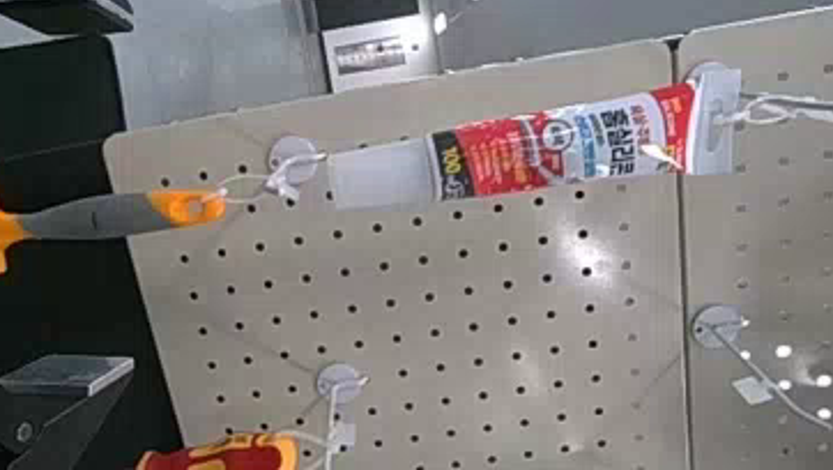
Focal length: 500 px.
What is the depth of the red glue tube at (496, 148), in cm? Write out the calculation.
Real size ≈ 20.6 cm
Opposite edges: (329, 169), (730, 119)
Apparent size = √((730 − 329)² + (169 − 119)²) = 404 px
Depth = focal length × real size ÷ apparent size = 500 × 20.6 ÷ 404 = 25.5 cm
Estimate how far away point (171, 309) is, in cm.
37.6
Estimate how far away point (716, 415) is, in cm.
38.5
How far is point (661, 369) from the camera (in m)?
0.38
